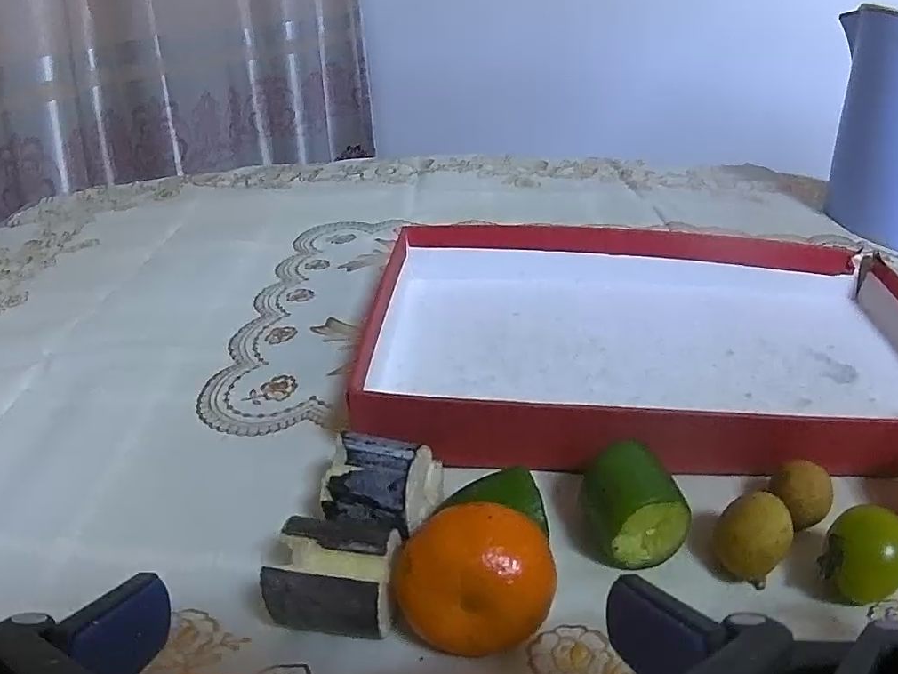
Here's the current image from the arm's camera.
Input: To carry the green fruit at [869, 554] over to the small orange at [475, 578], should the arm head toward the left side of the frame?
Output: Yes
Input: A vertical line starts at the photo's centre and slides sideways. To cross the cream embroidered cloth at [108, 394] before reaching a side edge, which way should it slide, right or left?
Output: Left
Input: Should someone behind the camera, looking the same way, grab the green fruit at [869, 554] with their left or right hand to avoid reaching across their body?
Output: Right
